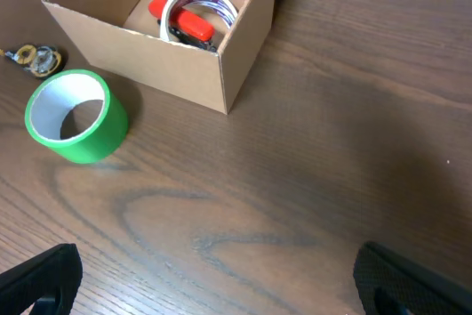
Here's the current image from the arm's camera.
How far am I from the green tape roll at 73,87, measured at the fingertips? Tell me briefly. 29.6 cm, roughly.
What tool-frame translation puts the tip on the red box cutter at 194,25? Reply in plain English. Roughly 2.6 cm to the left, 7.4 cm up and 27.8 cm forward.
